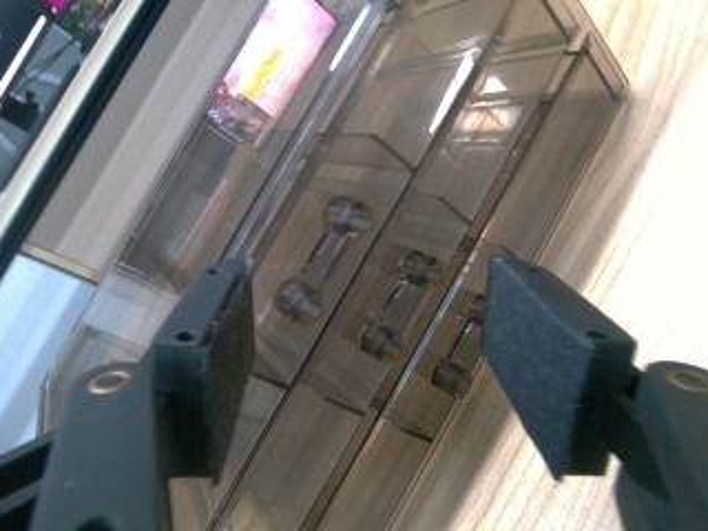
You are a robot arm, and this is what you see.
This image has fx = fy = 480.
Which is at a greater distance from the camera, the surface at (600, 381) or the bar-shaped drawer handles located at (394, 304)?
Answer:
the bar-shaped drawer handles located at (394, 304)
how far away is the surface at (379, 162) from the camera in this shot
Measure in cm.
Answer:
roughly 13.3 centimeters
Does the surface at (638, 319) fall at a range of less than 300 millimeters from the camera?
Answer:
yes
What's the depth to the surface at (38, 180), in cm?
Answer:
roughly 95.7 centimeters
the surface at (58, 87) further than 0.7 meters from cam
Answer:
yes
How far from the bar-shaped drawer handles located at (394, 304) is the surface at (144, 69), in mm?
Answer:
roughly 1385 millimeters
